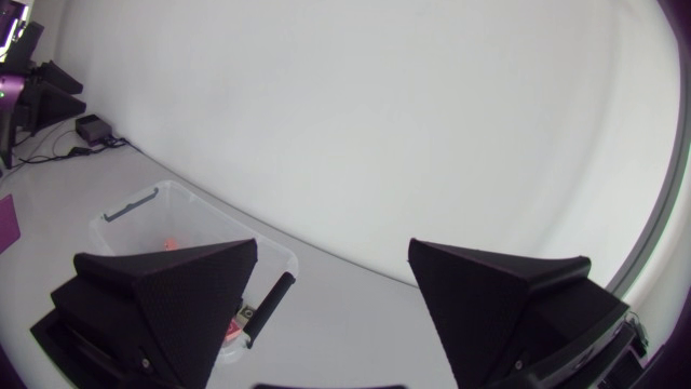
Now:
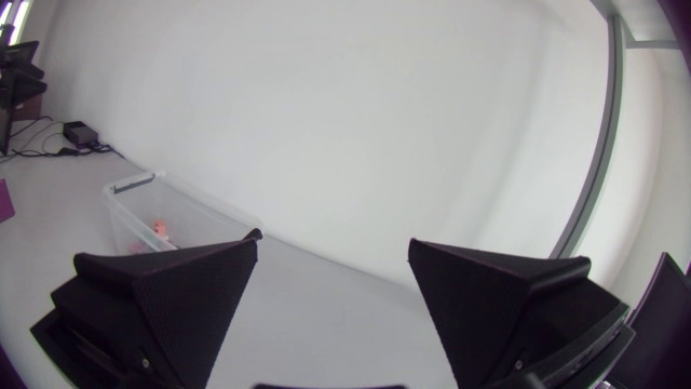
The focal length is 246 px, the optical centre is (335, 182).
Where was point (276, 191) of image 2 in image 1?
[315, 193]
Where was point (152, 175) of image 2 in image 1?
[155, 190]
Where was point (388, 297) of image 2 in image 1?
hidden
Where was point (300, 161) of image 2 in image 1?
[344, 157]
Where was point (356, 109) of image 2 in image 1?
[417, 93]
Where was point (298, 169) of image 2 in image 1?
[341, 167]
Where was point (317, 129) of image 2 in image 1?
[366, 117]
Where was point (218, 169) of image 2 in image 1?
[243, 164]
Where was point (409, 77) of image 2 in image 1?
[482, 54]
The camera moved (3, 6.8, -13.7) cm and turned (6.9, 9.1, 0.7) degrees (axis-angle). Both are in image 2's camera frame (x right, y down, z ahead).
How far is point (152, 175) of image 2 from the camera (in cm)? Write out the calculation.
Match in image 1: (155, 190)
Lens distortion: too large to triangulate
Depth ≈ 42.1 cm
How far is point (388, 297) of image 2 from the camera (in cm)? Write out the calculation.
Match in image 1: hidden, so can't triangulate
Depth ≈ 64.5 cm
